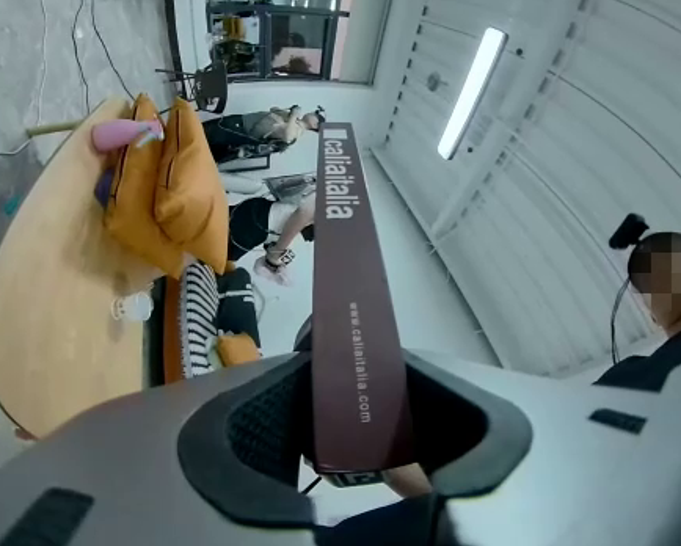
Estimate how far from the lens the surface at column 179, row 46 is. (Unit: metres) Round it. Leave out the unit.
1.6

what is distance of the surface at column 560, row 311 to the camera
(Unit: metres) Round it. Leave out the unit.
1.5

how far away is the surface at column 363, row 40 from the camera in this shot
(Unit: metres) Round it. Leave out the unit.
2.3

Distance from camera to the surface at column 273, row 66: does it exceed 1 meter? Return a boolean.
True

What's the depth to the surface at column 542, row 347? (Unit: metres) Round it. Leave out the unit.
1.7

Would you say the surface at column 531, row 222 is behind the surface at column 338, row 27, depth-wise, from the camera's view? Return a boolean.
False

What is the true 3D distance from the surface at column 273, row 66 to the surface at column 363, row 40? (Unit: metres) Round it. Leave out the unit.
1.3

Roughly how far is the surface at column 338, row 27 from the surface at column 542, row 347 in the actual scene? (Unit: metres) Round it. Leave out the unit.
4.3

